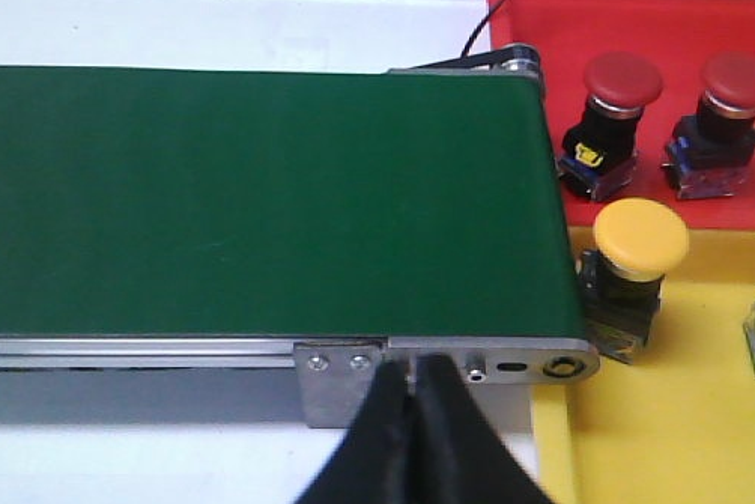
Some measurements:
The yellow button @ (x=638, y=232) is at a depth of 0.297 m.
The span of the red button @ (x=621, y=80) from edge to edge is 0.036 m.
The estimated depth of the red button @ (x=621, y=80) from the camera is 0.355 m.
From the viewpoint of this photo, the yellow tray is 0.311 m away.
